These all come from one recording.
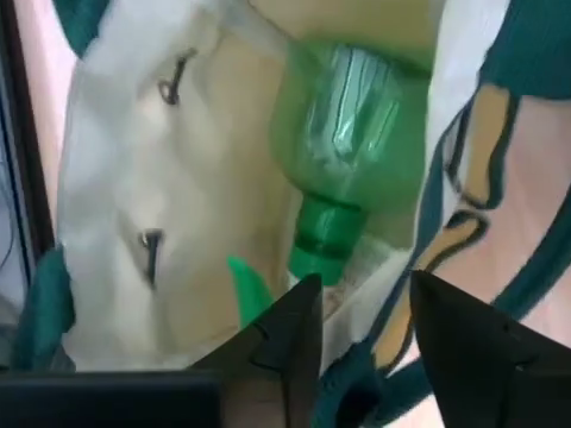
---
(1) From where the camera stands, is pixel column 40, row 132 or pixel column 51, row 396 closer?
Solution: pixel column 51, row 396
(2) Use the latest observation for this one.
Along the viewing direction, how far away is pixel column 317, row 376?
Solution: 9.0 cm
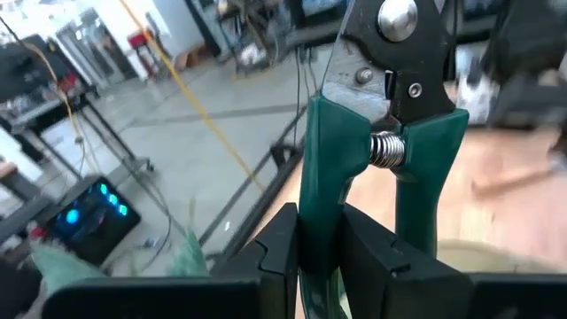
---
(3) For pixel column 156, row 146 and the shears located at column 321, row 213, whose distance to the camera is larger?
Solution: pixel column 156, row 146
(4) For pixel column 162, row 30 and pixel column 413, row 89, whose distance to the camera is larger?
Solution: pixel column 162, row 30
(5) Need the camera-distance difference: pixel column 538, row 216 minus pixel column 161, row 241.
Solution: -177.6 cm
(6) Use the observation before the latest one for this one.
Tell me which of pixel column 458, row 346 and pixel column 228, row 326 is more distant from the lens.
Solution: pixel column 228, row 326
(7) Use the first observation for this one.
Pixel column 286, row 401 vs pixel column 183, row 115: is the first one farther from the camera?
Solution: no
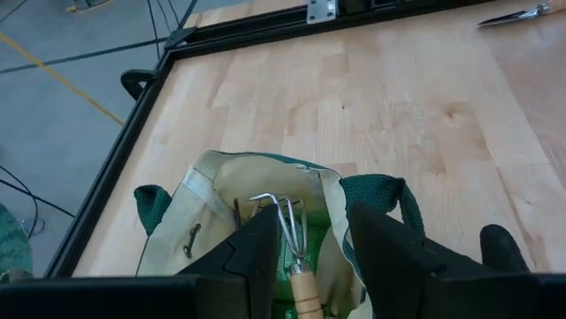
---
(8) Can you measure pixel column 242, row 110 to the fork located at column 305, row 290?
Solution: 31.4 cm
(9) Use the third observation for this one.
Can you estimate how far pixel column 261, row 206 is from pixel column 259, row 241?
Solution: 16.5 cm
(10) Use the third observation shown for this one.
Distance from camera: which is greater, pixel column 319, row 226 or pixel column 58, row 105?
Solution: pixel column 58, row 105
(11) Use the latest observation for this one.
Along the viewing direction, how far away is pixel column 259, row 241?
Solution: 7.3 cm
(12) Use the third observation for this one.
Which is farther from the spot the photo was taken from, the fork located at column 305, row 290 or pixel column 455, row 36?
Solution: pixel column 455, row 36
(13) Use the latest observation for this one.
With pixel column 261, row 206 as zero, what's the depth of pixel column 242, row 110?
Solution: 20.4 cm
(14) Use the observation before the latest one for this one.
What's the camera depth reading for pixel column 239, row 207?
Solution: 209.3 cm
